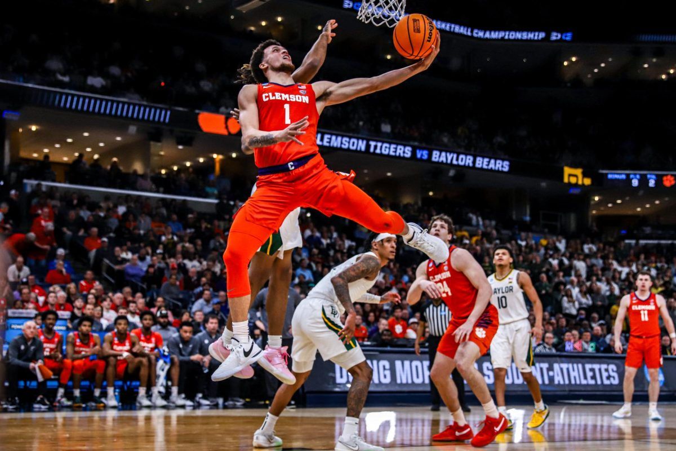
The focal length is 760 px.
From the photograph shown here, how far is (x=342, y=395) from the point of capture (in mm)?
13438

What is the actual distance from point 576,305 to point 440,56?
18.0m

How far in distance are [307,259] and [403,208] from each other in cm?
1122

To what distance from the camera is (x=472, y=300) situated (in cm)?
791

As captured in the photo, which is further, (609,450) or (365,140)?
(365,140)

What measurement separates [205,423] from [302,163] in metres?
4.44

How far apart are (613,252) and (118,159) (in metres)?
20.1

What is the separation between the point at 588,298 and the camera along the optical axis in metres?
23.5

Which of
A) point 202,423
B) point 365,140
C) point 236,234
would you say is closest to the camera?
point 236,234

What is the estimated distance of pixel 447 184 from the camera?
37062mm

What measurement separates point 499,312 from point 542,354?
5.49 meters

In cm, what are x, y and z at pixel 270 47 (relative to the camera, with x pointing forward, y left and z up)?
(624, 55, 147)

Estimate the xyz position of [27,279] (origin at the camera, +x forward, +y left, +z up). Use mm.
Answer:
(14664, 5989, -1039)

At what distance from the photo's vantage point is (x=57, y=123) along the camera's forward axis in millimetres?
26859

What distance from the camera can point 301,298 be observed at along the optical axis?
14.4 meters

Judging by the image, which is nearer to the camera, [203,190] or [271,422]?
[271,422]

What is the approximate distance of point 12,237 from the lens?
5.60 metres

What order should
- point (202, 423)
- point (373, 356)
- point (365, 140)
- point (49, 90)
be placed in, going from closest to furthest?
point (202, 423) < point (373, 356) < point (49, 90) < point (365, 140)

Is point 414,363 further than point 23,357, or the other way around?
point 414,363

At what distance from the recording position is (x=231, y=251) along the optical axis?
5.69 m

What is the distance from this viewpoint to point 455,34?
110ft

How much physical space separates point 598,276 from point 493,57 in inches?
605

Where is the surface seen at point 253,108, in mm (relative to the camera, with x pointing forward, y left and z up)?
(5824, 646, 897)
